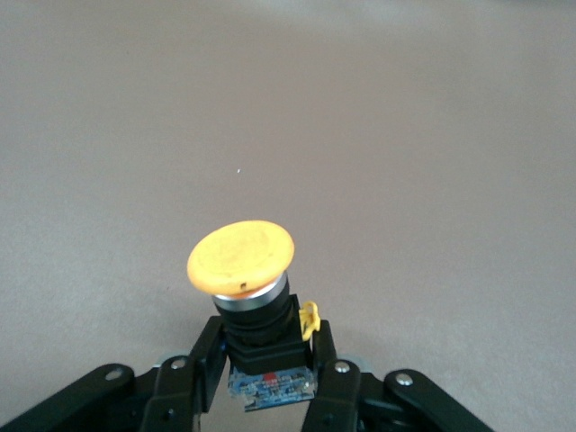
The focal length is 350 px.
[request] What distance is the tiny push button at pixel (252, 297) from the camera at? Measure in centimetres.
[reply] 11.6cm.
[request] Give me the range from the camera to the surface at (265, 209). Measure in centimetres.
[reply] 26.5cm.
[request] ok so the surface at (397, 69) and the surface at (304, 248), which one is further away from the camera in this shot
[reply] The surface at (397, 69).
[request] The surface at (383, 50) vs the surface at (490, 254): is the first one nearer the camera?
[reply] No.
